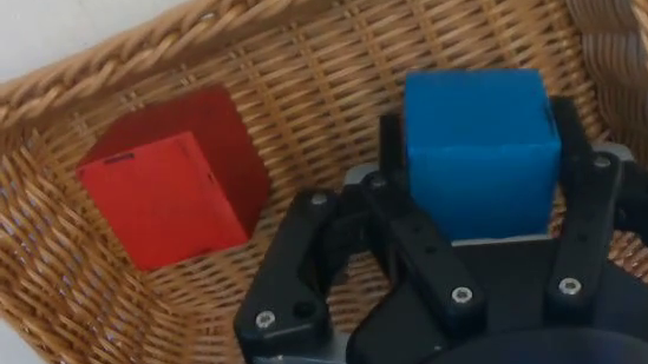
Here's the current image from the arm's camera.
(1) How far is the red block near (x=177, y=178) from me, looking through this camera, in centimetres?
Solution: About 26.3 cm.
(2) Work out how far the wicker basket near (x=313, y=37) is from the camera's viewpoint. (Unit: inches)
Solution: About 11.2 in.
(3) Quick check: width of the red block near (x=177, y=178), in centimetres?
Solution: About 6.6 cm.
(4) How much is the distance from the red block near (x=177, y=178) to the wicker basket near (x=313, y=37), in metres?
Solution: About 0.078 m.
